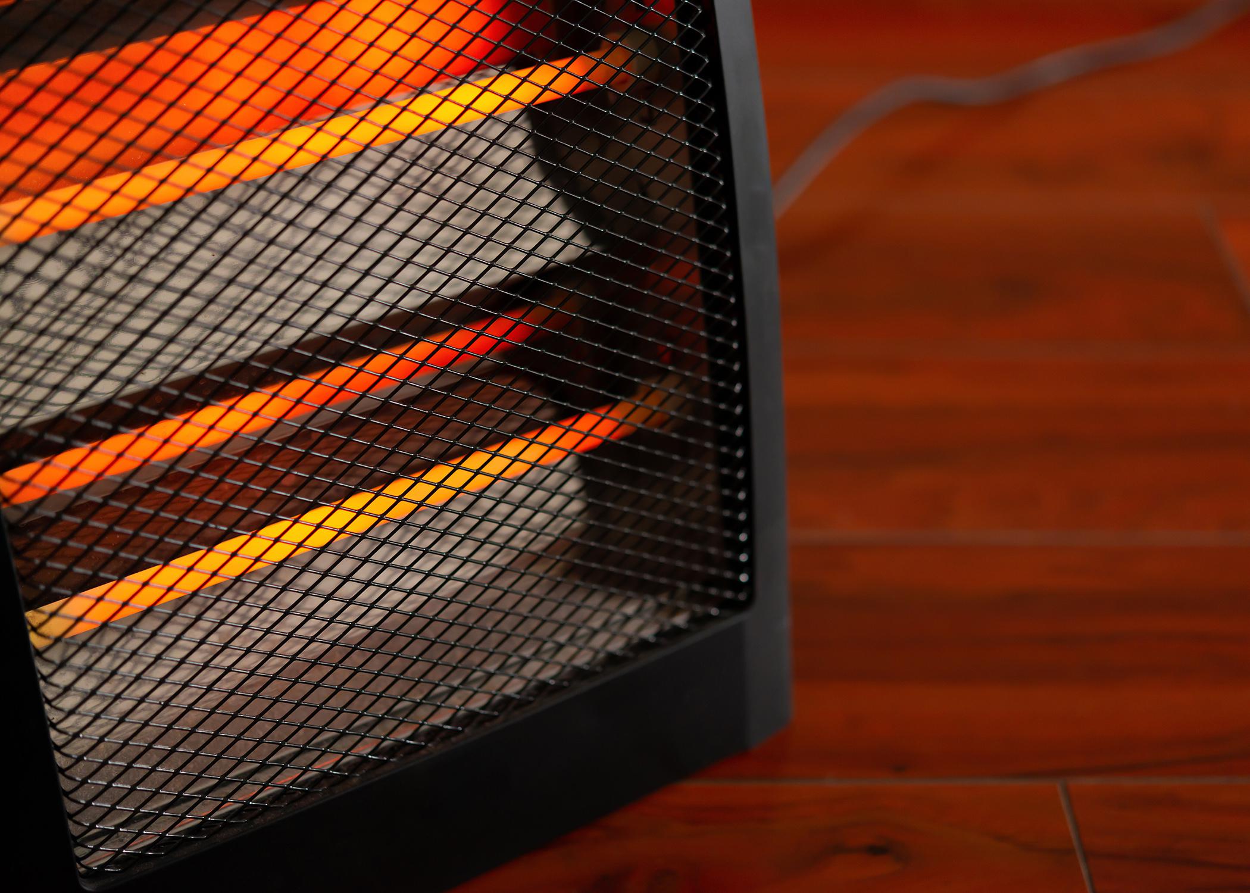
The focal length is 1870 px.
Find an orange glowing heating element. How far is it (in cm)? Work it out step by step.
Location: (341, 519)
Edge pixels: (31, 629), (666, 399)
Apparent span = sqrt((666 - 31)^2 + (629 - 399)^2) = 675 px
True span ≈ 18.0 cm
Distance = focal length * true span / apparent span = 1870 * 18.0 / 675 = 49.9 cm
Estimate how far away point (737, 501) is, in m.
0.565
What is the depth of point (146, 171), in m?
0.456
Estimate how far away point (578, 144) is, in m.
0.508
